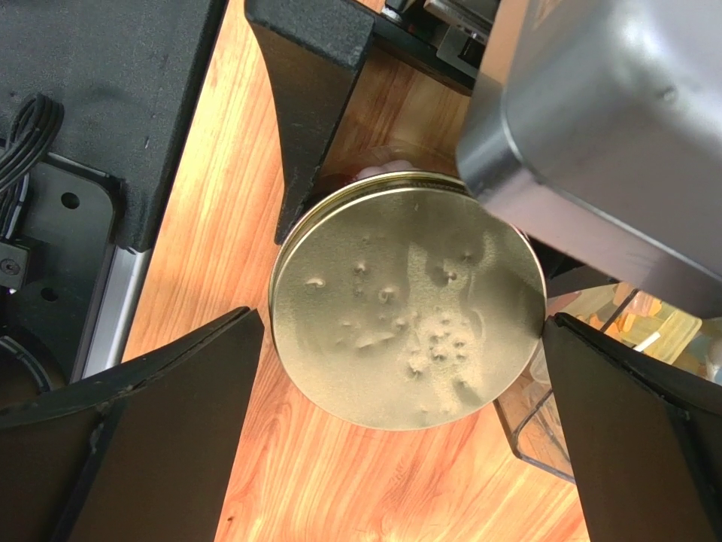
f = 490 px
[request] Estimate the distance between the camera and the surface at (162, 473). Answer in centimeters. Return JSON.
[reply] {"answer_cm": 9.6}
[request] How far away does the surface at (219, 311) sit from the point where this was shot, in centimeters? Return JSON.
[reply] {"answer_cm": 21.5}
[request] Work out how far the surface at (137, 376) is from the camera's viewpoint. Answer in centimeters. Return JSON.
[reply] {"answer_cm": 9.7}
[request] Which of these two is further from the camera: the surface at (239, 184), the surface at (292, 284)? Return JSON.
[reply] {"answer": "surface at (239, 184)"}
